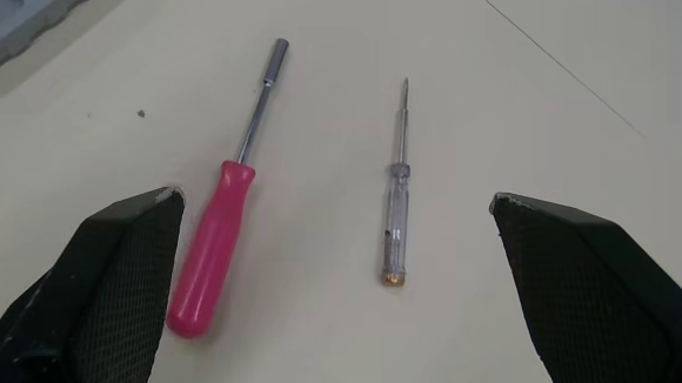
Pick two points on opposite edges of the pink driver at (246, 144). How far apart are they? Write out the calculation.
Actual size ≈ 16.7 cm
Edges: (183, 336), (282, 39)
Size in the image = √((282 - 183)² + (336 - 39)²) = 313 px
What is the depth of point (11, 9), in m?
0.232
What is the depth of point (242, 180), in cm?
22.9
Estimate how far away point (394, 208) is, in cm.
25.0
